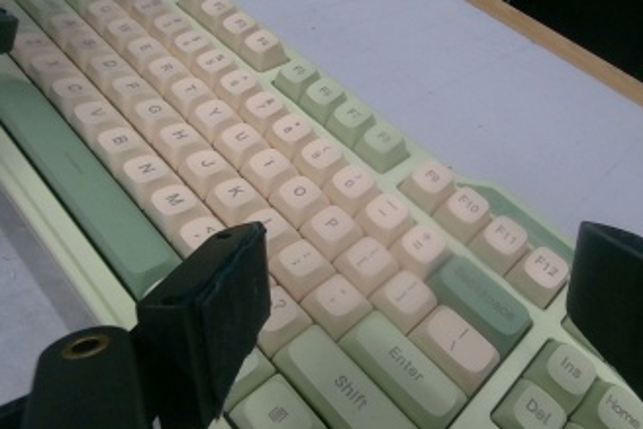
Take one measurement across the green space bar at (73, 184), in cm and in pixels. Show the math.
Physical size ≈ 1.7 cm
Endpoints: (59, 197), (98, 165)
Apparent size = √((98 − 59)² + (197 − 165)²) = 50 px
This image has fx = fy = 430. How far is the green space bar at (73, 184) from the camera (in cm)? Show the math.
Distance from the camera = focal length × physical size / apparent size = 430 × 1.7 / 50 = 14.6 cm
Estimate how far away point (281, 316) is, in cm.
13.3
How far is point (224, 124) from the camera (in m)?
0.180
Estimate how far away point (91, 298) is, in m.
0.134
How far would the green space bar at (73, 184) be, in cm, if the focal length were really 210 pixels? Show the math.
Distance from the camera = focal length × physical size / apparent size = 210 × 1.7 / 50 = 7.1 cm
